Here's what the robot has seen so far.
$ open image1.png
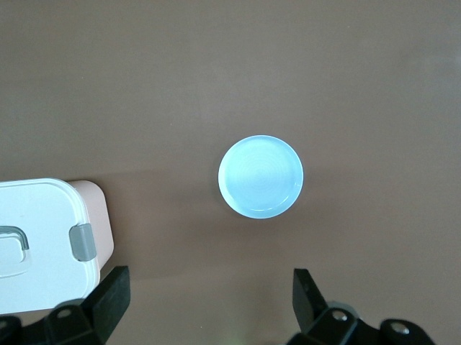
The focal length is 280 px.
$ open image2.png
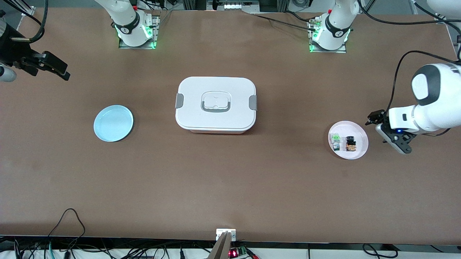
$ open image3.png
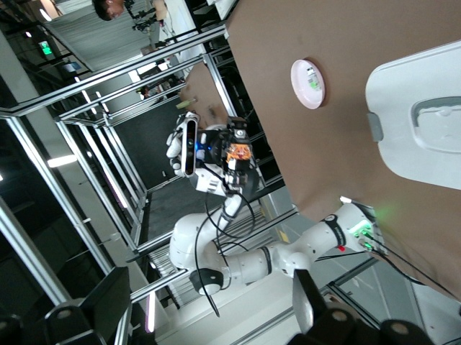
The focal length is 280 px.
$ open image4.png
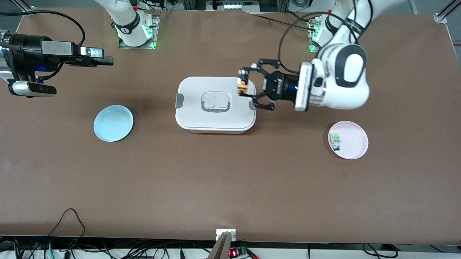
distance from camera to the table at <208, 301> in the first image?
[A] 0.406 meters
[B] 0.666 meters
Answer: B
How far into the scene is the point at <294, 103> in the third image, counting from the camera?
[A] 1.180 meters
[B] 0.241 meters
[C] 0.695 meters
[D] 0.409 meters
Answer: A
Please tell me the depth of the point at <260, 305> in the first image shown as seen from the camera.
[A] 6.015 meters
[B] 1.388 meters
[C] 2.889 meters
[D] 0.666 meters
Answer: D
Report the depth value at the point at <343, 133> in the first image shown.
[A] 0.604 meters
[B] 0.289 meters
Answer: A
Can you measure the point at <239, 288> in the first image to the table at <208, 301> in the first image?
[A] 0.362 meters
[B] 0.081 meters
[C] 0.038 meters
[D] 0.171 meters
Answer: B
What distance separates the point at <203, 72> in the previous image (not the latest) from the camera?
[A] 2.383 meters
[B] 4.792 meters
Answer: A
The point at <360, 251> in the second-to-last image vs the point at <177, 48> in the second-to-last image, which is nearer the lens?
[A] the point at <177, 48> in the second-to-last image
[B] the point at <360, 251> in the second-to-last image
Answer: B
